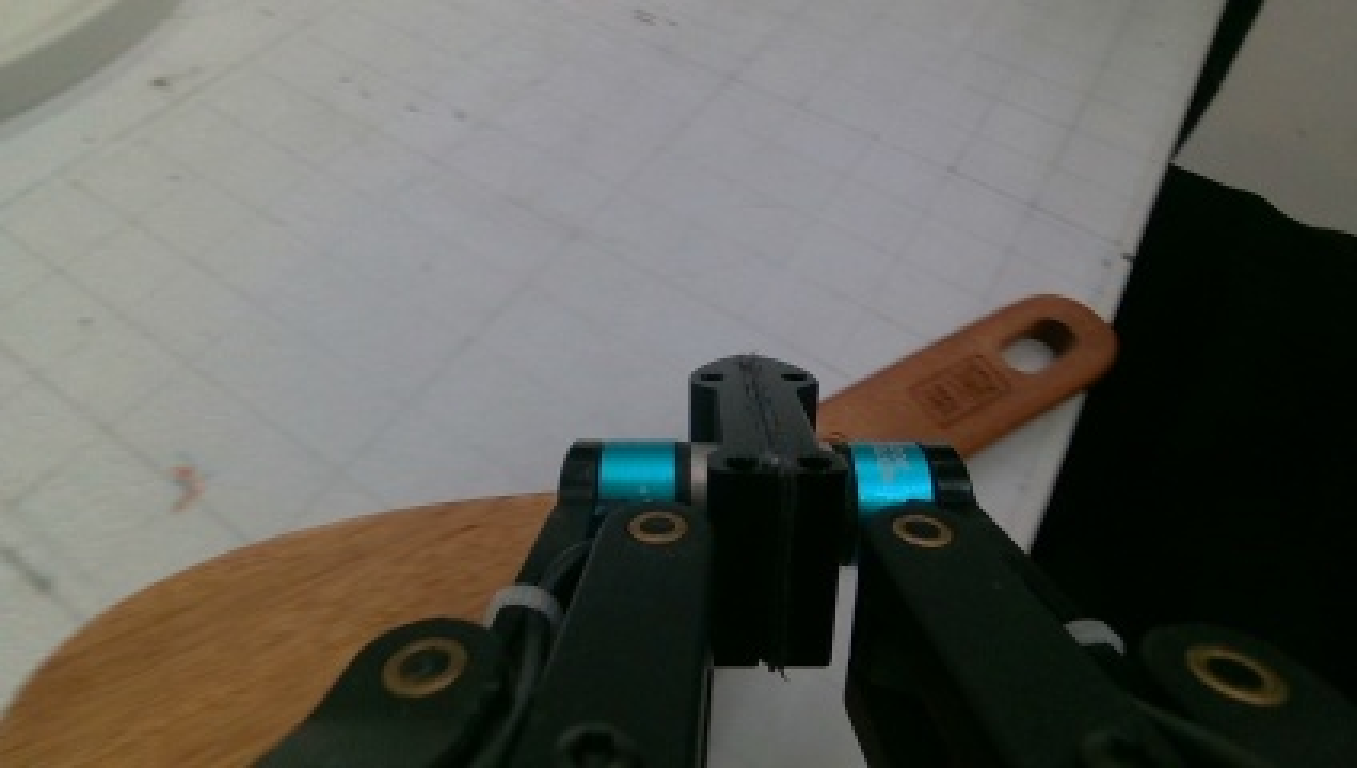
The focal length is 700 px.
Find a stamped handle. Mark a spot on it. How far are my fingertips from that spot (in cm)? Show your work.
Where the fingertips would meet: at (738, 429), depth ≈ 11.4 cm
Stamped handle: at (955, 395), depth ≈ 15.1 cm
Forward = object depth − fingertip depth = 15.1 − 11.4 = 3.7 cm
Right of the fingertips ≈ 5.1 cm
Down from the fingertips ≈ -0.5 cm
Distance = √(forward² + right² + down²) = √(3.7² + 5.1² + (-0.5)²) = 6.3 cm
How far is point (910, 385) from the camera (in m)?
0.15
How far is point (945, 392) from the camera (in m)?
0.15
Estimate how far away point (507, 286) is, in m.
0.17
